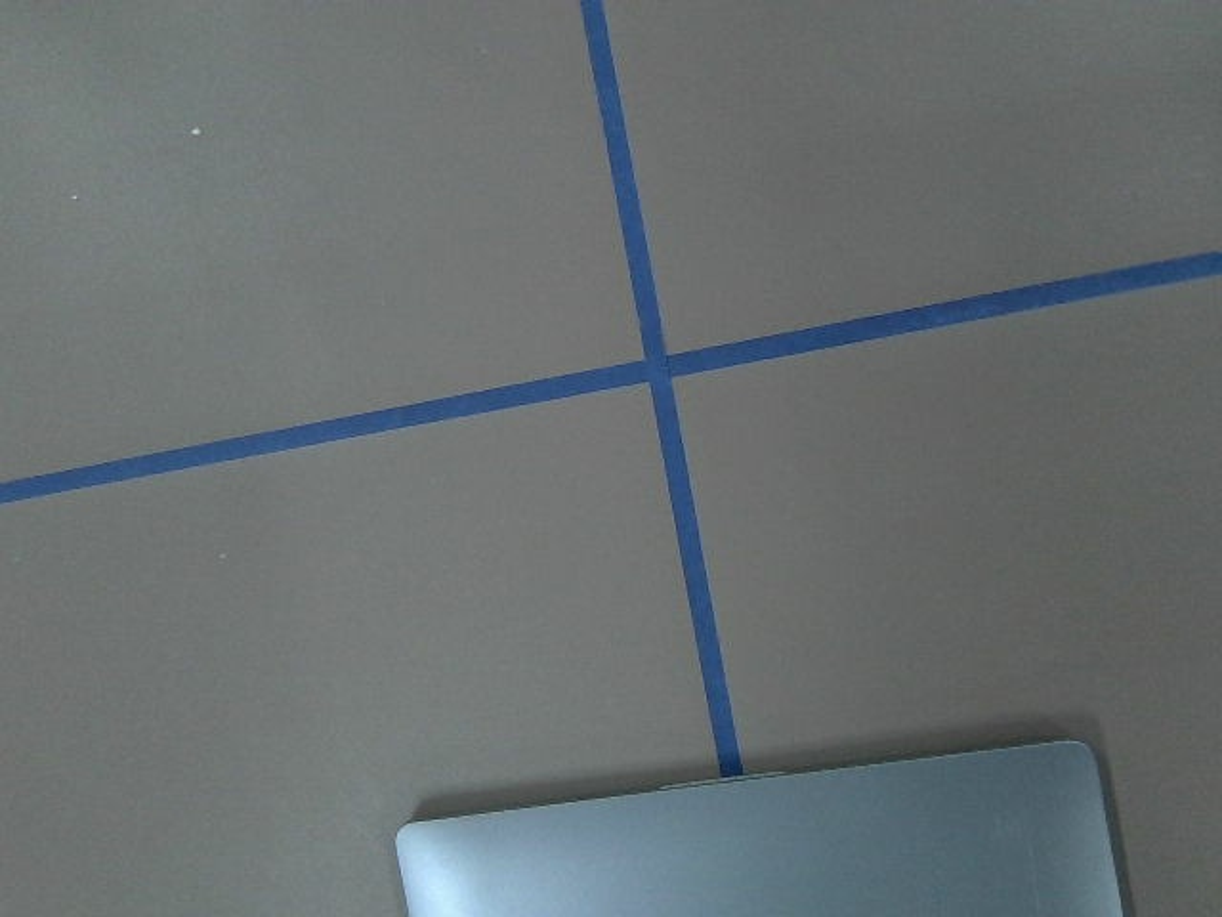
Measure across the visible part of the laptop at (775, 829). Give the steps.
Real size: about 31.6 cm
Edge pixels: (401, 829), (1108, 829)
Size in the image = 1108 - 401 = 707 px
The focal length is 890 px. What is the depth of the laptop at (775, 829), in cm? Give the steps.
Distance from the camera = focal length * real size / size in the image = 890 * 31.6 / 707 = 39.8 cm
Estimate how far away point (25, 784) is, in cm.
46.0
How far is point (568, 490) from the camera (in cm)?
40.9
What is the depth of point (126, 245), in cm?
43.7
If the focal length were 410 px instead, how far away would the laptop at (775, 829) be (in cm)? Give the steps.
Distance from the camera = focal length * real size / size in the image = 410 * 31.6 / 707 = 18.3 cm
